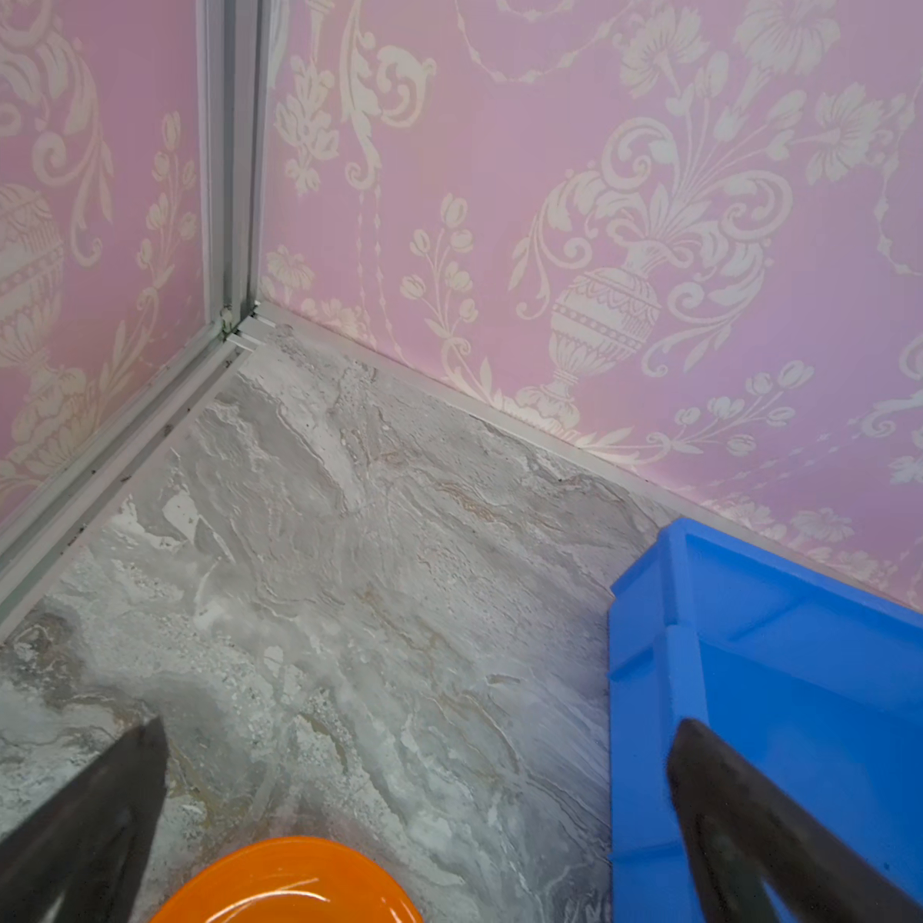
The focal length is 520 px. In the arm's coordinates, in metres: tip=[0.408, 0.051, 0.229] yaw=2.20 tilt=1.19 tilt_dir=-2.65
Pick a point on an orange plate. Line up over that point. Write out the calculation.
Orange plate: at (296, 879)
Spot straight below the gripper: (279, 849)
Error right in the picture ≈ 0.010 m
Error up in the picture ≈ -0.010 m
Picture right, in the arm's axes = (cos(yaw), sin(yaw)) = (cos(2.20), sin(2.20)) = (-0.589, 0.808)
Picture up, in the arm's axes = (-sin(yaw), cos(yaw)) = (-0.808, -0.589)
Move = error right × picture right + error up × picture up = 0.010 × (-0.589, 0.808) + (-0.010) × (-0.808, -0.589) = (0.002, 0.014) m
Target = tip + move = (0.408, 0.051) + (0.002, 0.014) = (0.410, 0.065) m
Distance to move = √(0.002² + 0.014²) = 0.014 m
Lined up to begin with (within 0.02 m)? 0.014 < 0.02, so yes
